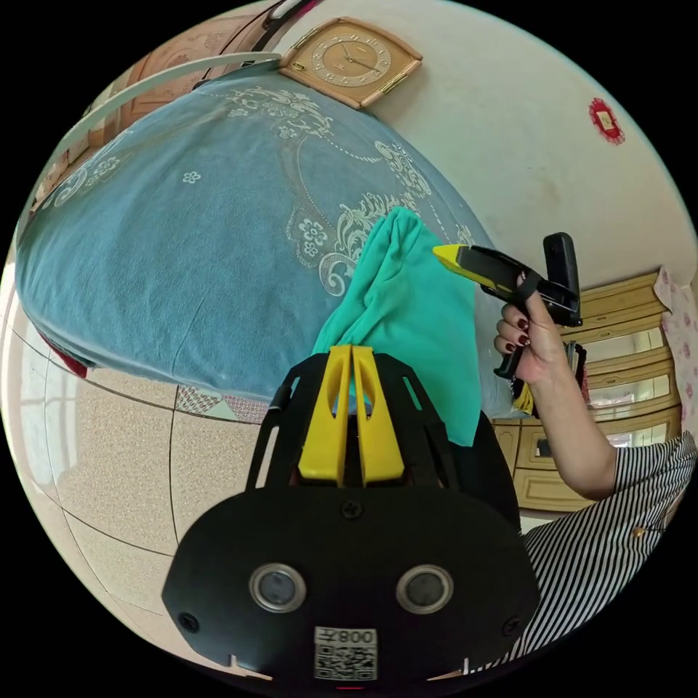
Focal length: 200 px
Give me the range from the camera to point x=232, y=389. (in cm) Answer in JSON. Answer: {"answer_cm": 18.4}
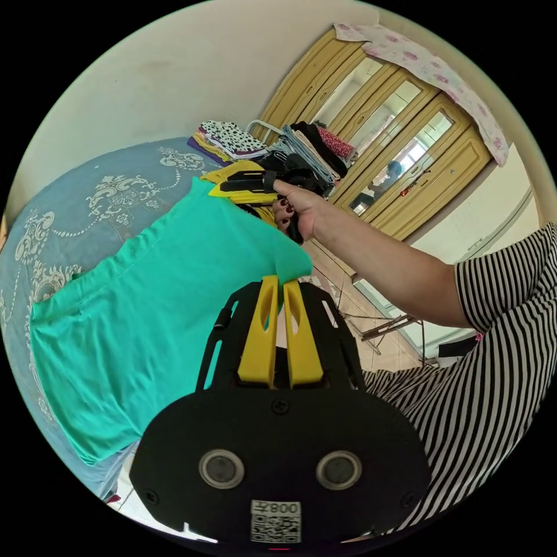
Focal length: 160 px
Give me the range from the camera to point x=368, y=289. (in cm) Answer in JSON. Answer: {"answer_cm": 186.0}
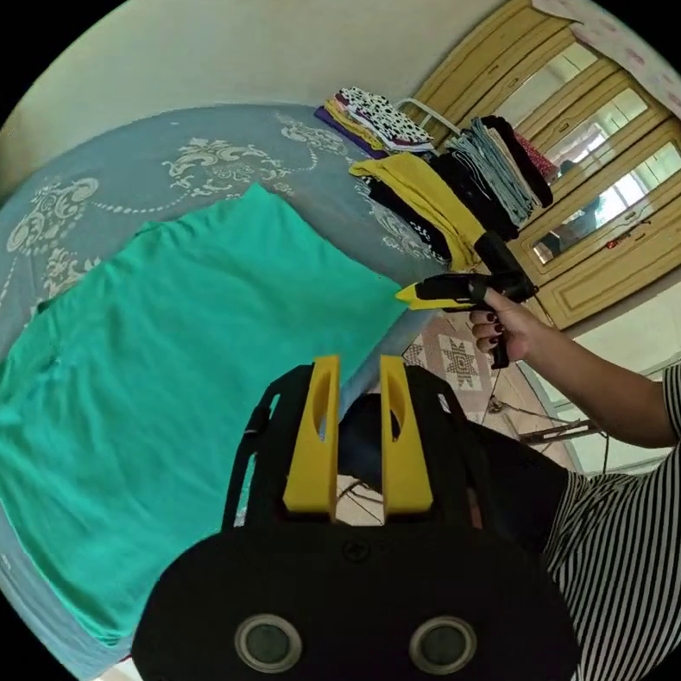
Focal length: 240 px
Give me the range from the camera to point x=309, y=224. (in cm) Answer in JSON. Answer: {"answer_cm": 44.0}
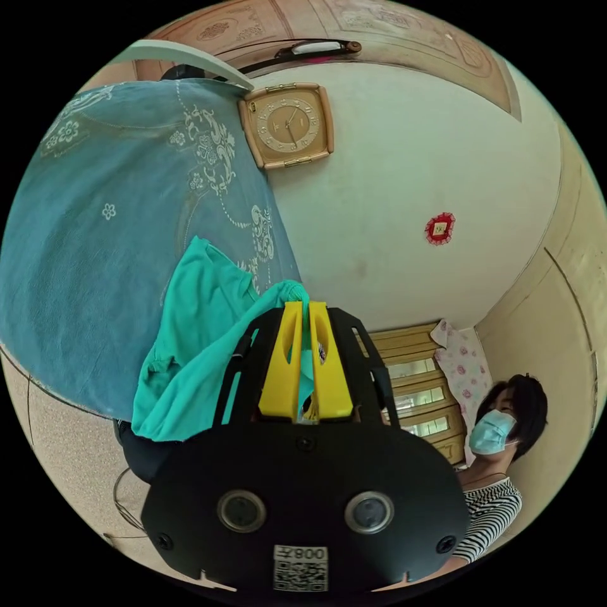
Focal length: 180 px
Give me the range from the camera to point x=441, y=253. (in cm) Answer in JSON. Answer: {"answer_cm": 117.0}
